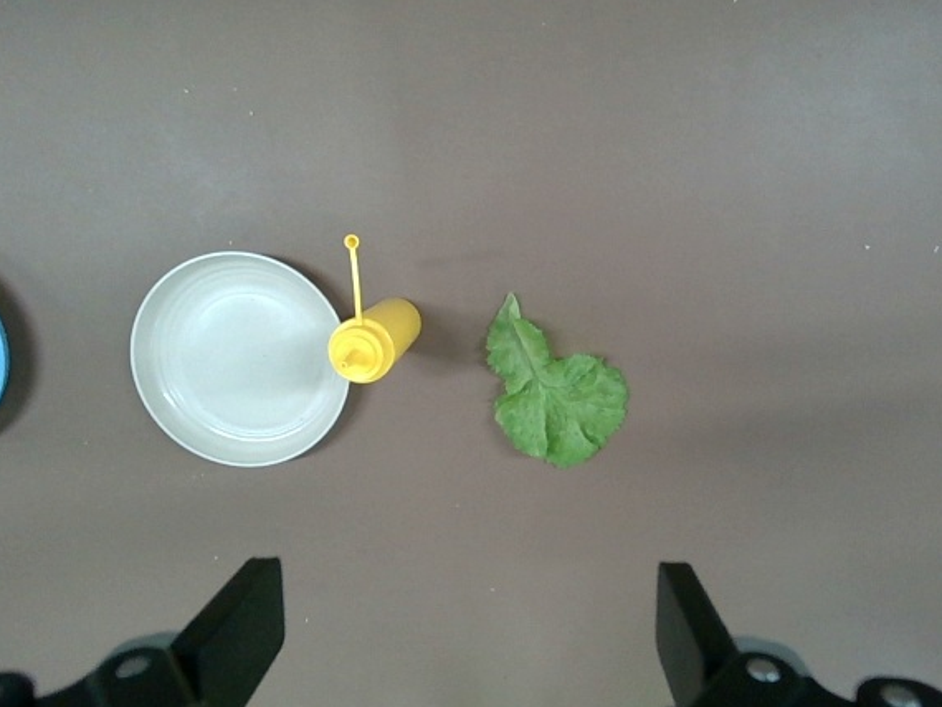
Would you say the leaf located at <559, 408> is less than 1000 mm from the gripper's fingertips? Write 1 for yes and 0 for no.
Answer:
1
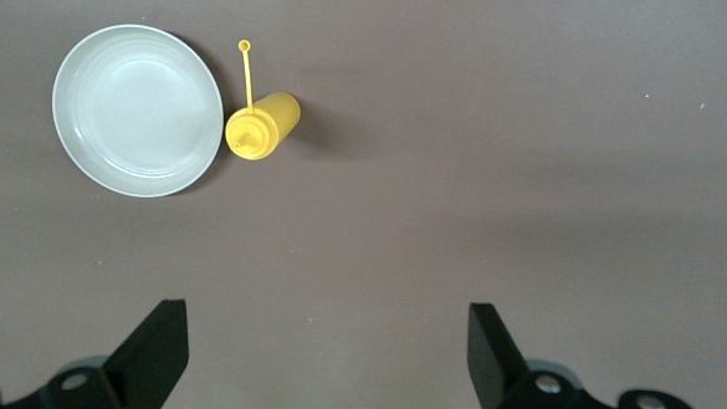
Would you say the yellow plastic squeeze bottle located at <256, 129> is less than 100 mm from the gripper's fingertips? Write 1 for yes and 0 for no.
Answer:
0
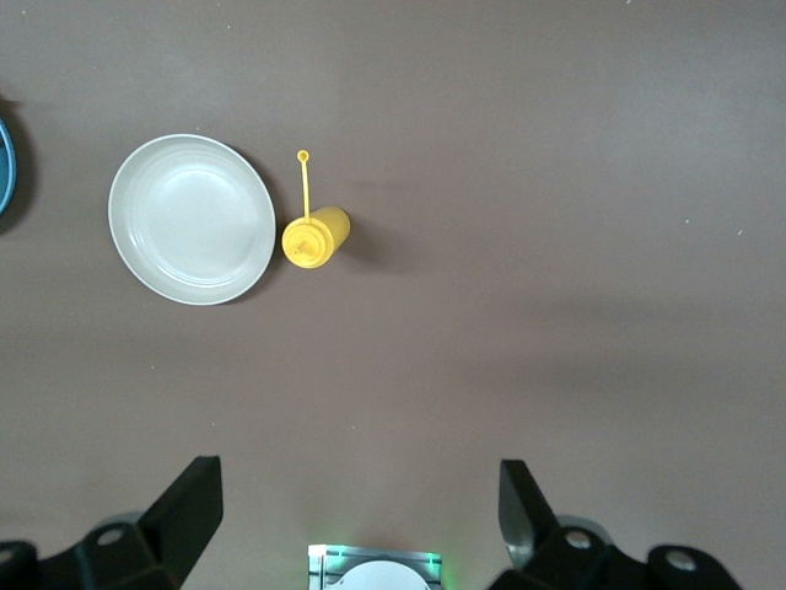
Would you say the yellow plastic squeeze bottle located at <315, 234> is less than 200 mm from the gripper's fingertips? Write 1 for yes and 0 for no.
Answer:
0
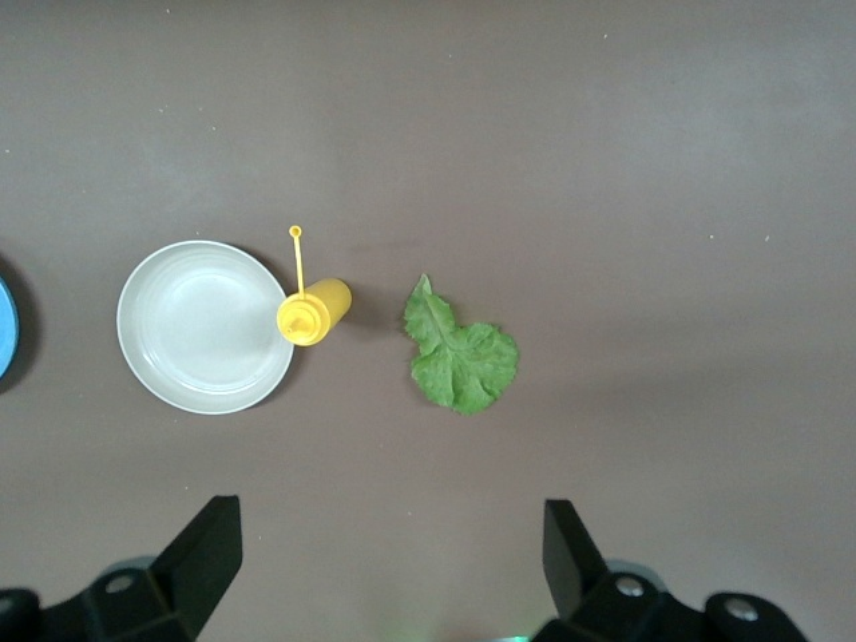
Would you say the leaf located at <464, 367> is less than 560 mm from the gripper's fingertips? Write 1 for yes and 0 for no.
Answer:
1
